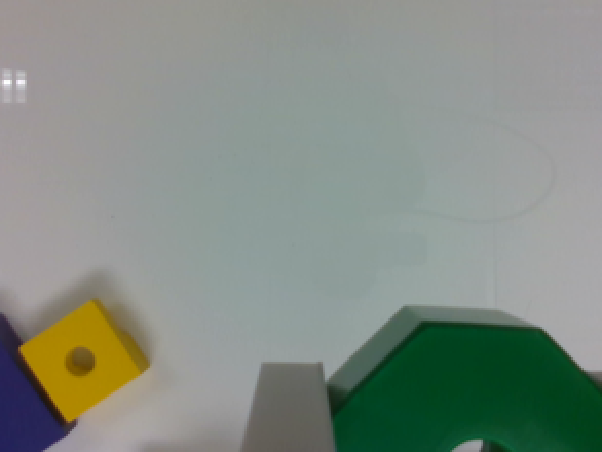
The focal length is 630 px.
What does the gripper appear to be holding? The gripper appears to be holding a green block with angled corners.
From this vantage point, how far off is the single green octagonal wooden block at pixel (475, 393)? approx. 108 mm
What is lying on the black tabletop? The tabletop is pale, not black; blocks are on it.
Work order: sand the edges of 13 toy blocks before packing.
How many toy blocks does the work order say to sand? The work order says to sand 13 toy blocks.
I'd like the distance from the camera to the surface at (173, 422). approx. 373 mm
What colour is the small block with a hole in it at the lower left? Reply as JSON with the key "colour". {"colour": "yellow"}
